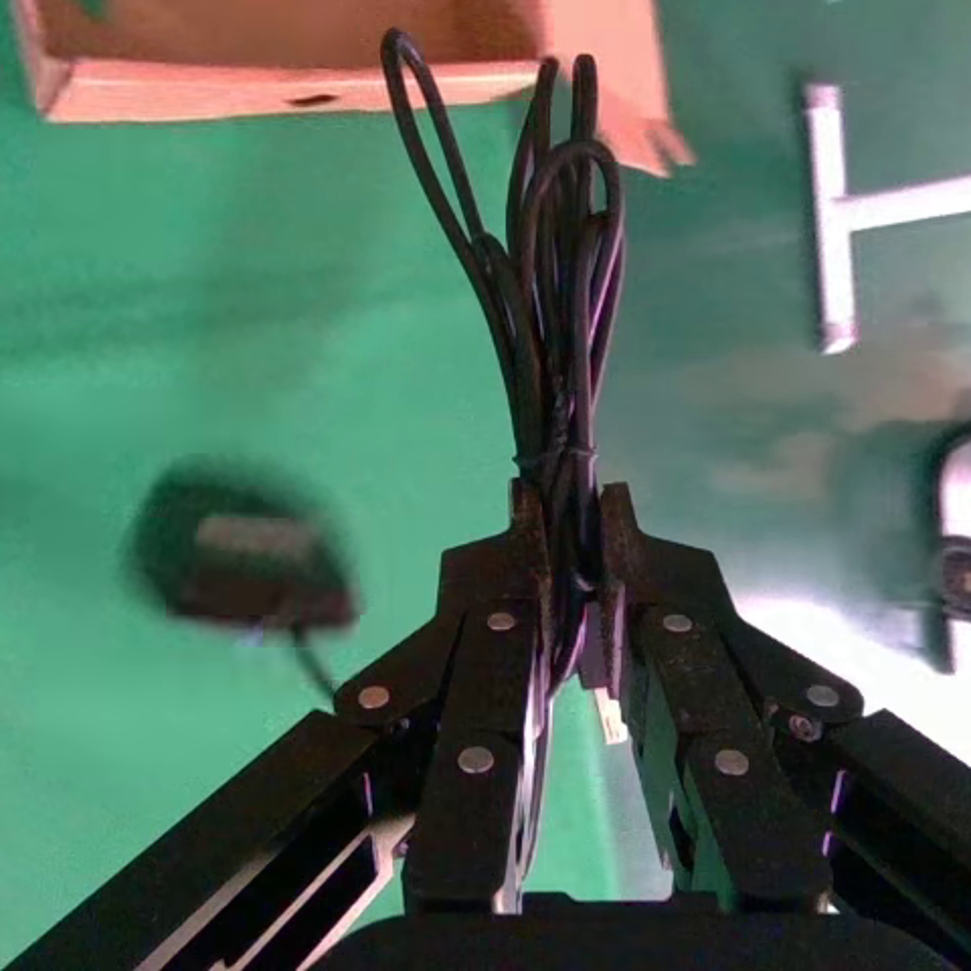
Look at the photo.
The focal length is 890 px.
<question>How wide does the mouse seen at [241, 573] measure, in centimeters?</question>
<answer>5.9 centimeters</answer>
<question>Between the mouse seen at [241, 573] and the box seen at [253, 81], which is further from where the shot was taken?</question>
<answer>the mouse</answer>
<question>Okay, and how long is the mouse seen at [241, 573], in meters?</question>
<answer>0.090 meters</answer>
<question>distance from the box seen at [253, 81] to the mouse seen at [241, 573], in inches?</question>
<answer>7.0 inches</answer>
